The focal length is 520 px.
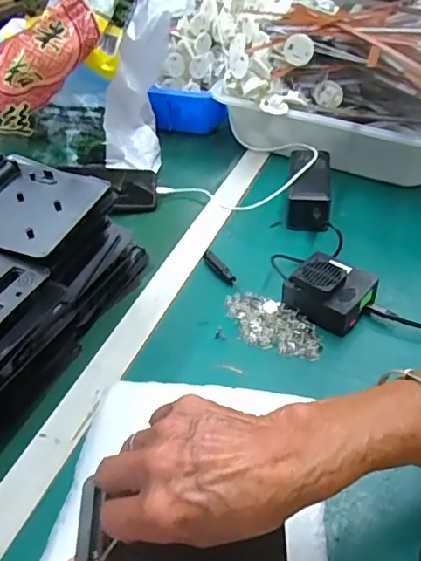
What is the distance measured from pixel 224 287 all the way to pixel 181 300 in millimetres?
51

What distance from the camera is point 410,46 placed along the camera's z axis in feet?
2.041

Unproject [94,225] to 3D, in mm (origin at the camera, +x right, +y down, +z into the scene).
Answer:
(-116, -56, 524)

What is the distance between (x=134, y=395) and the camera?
1.540 ft

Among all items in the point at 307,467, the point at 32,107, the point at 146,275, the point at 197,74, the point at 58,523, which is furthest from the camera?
the point at 197,74

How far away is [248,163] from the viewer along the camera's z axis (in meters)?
0.791

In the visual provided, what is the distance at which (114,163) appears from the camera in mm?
763

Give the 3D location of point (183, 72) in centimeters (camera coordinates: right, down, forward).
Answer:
(-4.6, -35.7, 88.3)

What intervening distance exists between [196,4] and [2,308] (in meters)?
0.769

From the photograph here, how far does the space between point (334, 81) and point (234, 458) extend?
1.933 ft

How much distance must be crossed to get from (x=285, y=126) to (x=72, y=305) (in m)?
0.409

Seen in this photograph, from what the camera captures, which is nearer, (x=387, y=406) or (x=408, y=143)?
(x=387, y=406)

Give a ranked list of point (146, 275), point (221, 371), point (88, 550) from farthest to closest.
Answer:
point (146, 275) → point (221, 371) → point (88, 550)

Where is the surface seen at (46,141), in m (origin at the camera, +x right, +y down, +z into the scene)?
(-0.230, -0.196, 0.729)

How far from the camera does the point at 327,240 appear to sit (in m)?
0.634

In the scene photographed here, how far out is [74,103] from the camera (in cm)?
74.3

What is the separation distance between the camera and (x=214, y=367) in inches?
19.48

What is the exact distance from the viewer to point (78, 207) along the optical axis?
0.479 meters

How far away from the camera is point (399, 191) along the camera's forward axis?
2.369ft

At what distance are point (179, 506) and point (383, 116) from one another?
595 mm

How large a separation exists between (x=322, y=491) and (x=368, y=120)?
54.9cm

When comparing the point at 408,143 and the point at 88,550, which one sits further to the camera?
the point at 408,143

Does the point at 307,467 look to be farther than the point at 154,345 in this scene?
No
